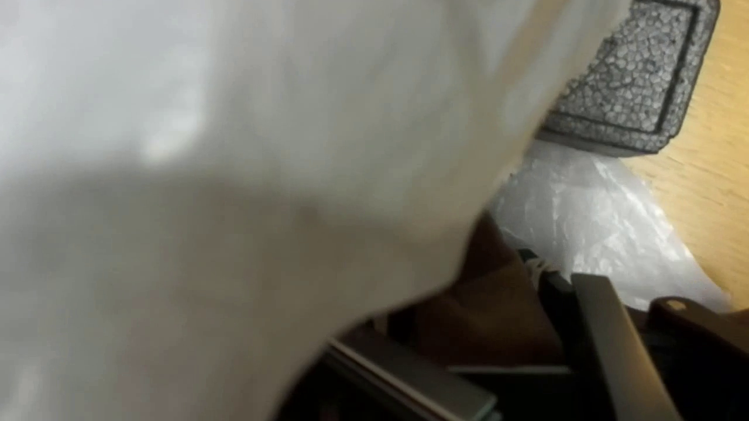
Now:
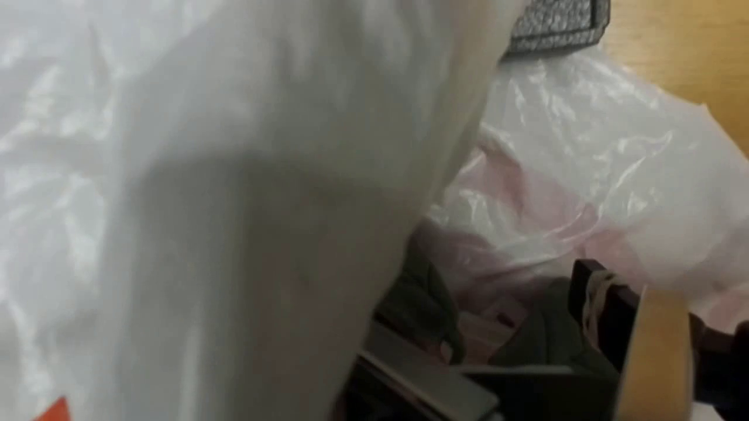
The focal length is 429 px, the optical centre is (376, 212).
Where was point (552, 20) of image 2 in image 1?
moved
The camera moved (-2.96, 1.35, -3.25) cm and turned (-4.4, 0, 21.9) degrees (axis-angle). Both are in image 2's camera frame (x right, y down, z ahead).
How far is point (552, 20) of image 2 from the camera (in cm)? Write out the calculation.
Match in image 1: it moved, so can't triangulate
Depth by eye ≈ 17.1 cm
